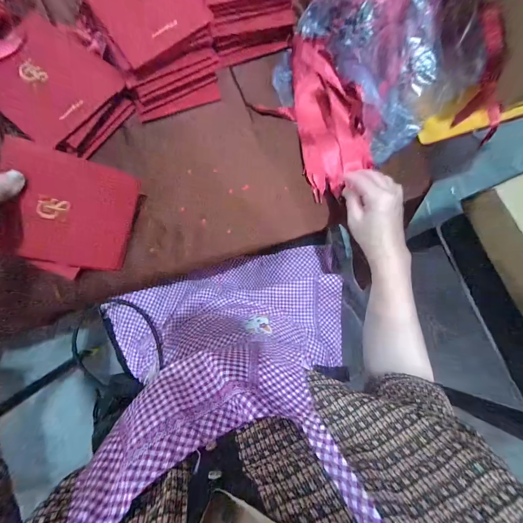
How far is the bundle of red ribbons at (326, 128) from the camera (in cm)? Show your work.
Endpoints: (303, 38), (336, 197)
True size ≈ 26.8 cm
Size in the image = √((336 - 303)² + (197 - 38)²) = 162 px
Focal length ≈ 250 px
Depth = focal length × true size / size in the image = 250 × 26.8 / 162 = 41.4 cm
